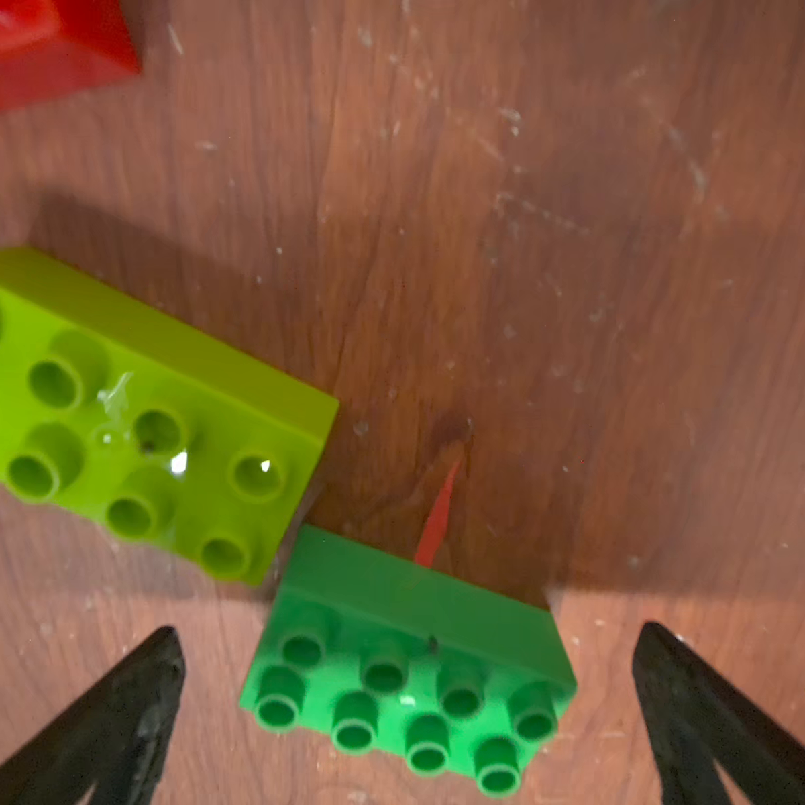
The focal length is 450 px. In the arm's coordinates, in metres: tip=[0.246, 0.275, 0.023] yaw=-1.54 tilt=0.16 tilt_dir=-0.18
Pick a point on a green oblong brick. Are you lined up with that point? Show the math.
Green oblong brick: at (410, 683)
Where the gripper would land: (413, 651)
Gap right in the picture ≈ 0.000 m
Gap up in the picture ≈ 0.001 m
Picture right, in the arm's axes = (cos(yaw), sin(yaw)) = (cos(-1.54), sin(-1.54)) = (0.031, -1.000)
Picture up, in the arm's axes = (-sin(yaw), cos(yaw)) = (1.000, 0.031)
Move = gap right × picture right + gap up × picture up = 0.000 × (0.031, -1.000) + 0.001 × (1.000, 0.031) = (0.001, 0.000) m
Target = tip + move = (0.246, 0.275) + (0.001, 0.000) = (0.247, 0.275) m
Distance to move = √(0.001² + 0.000²) = 0.001 m
Lined up (within 0.02 m)? 0.001 < 0.02, so yes
